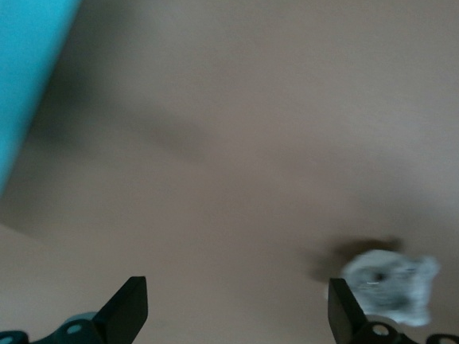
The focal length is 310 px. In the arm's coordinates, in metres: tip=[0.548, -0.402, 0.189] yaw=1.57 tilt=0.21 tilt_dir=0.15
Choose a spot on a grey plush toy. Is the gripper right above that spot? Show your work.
Grey plush toy: pixel (390, 283)
Going straight down, the gripper lands at: (242, 183)
Error right in the picture ≈ 0.167 m
Error up in the picture ≈ -0.113 m
Picture right, in the arm's axes = (cos(yaw), sin(yaw)) = (cos(1.57), sin(1.57)) = (0.001, 1.000)
Picture up, in the arm's axes = (-sin(yaw), cos(yaw)) = (-1.000, 0.001)
Move = error right × picture right + error up × picture up = 0.167 × (0.001, 1.000) + (-0.113) × (-1.000, 0.001) = (0.113, 0.167) m
Target = tip + move = (0.548, -0.402) + (0.113, 0.167) = (0.661, -0.235) m
Distance to move = √(0.113² + 0.167²) = 0.202 m
Lined up (within 0.02 m)? 0.202 ≥ 0.02, so no
